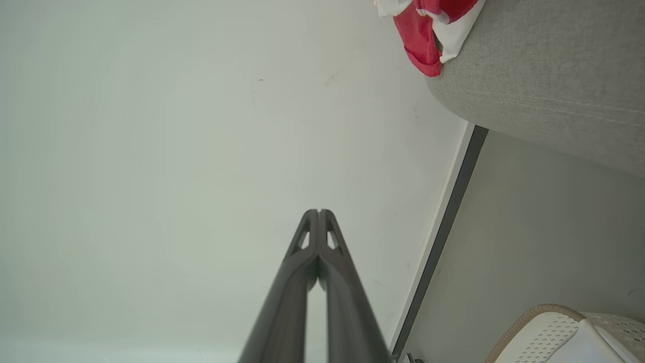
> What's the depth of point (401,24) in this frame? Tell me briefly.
Estimated at 29.4 cm.
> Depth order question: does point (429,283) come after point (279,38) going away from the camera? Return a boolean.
True
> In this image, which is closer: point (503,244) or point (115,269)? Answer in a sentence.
Point (503,244) is nearer the lens.
